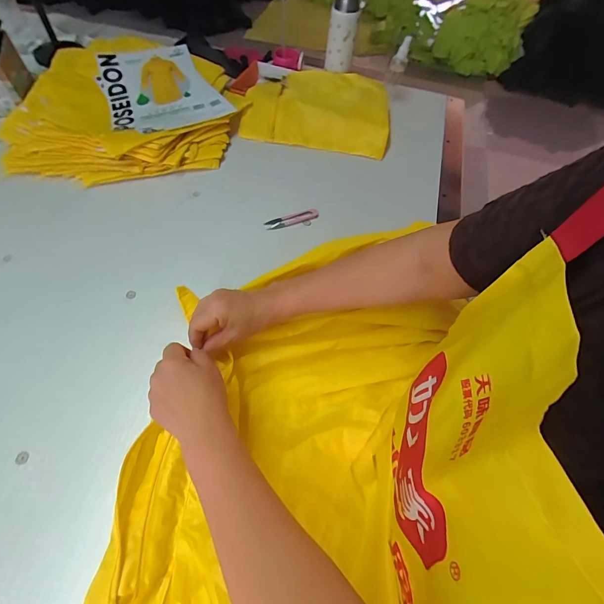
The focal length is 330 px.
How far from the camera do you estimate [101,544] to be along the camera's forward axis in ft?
1.150

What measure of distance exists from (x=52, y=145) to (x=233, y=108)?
368mm

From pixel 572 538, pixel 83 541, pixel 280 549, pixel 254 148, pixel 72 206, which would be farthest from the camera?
pixel 254 148

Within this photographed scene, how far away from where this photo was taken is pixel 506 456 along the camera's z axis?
0.525 feet

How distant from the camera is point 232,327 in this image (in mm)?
395

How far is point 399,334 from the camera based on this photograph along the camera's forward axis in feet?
1.540

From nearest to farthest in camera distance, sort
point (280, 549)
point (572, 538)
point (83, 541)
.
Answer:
1. point (572, 538)
2. point (280, 549)
3. point (83, 541)

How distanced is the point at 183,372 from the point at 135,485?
0.148 m

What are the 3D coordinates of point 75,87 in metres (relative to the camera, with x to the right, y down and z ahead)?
(-0.498, -0.470, 0.710)

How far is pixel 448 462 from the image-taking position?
0.664 feet

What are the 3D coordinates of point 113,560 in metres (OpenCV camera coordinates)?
(-0.187, 0.255, 0.320)

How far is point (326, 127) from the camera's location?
73.6 cm

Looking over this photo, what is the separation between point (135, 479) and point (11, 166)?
640 mm

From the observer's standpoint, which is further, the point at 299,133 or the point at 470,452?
the point at 299,133

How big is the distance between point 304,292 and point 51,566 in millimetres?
396

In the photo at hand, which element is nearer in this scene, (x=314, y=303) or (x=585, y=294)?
(x=585, y=294)

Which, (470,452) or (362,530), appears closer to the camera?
(470,452)

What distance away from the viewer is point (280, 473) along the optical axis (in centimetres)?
38.1

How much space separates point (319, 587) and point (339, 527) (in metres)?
0.168

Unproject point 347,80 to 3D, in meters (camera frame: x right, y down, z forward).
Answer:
(0.104, -0.515, 0.775)

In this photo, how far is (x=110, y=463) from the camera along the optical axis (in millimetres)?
393

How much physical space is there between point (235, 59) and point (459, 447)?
964 millimetres

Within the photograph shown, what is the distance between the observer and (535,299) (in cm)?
22.2
